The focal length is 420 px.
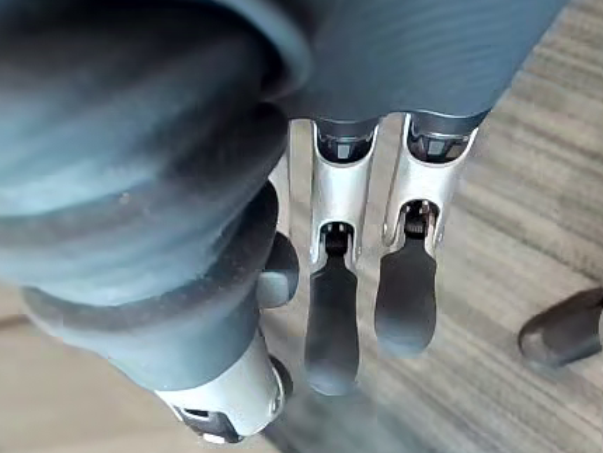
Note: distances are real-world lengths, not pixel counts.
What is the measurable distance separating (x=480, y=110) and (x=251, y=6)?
0.209ft

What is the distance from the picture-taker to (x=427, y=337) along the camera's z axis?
4.88 inches

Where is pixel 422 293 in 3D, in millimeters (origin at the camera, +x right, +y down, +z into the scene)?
(36, 20, 129)

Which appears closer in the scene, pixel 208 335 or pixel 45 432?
pixel 208 335

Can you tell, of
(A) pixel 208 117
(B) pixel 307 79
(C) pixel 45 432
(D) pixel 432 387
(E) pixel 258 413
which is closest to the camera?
(A) pixel 208 117

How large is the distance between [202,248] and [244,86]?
2.4cm

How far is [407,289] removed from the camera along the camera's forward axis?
0.129m

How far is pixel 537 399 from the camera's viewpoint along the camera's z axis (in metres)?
0.521

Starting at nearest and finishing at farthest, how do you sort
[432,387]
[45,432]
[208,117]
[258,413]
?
[208,117] → [258,413] → [45,432] → [432,387]

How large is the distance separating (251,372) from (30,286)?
5.3 centimetres

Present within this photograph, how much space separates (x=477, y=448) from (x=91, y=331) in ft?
2.020

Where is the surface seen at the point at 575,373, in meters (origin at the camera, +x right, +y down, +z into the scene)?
(0.320, 0.173, 0.505)

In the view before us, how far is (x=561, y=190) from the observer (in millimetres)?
512

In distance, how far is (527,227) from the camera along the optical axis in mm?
526

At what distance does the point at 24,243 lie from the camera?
5.5cm

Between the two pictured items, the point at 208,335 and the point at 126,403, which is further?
the point at 126,403

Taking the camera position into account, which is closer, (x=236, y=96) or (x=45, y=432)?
(x=236, y=96)

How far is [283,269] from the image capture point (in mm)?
129

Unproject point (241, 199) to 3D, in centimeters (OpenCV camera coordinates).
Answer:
(-0.9, -0.4, 6.6)

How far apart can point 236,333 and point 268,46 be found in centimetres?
5.0

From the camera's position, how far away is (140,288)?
0.204ft

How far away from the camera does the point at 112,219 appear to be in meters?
0.055

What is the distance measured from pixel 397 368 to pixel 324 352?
50.5 cm
